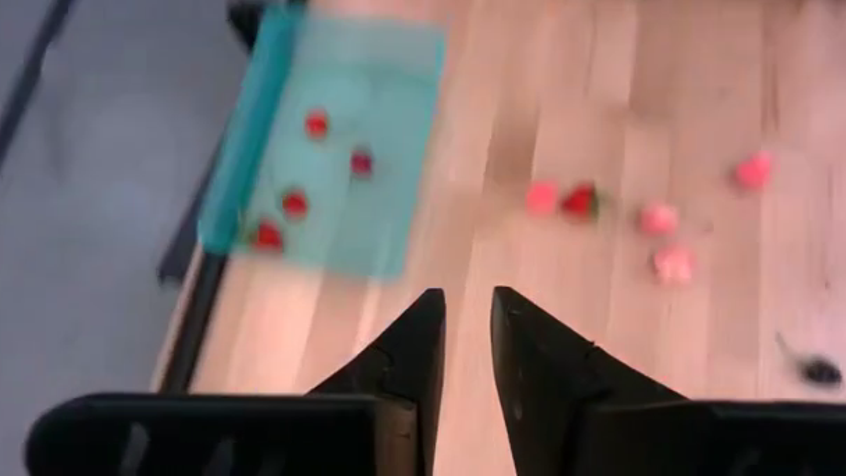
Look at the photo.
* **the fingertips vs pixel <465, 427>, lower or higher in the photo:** Higher.
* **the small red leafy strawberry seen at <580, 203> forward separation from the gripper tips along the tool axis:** 34cm.
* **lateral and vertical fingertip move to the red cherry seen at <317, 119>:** Left 13cm; up 0cm.
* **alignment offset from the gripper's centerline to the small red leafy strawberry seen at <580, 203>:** Right 14cm; down 7cm.
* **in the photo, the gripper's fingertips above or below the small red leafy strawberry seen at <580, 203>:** Below.
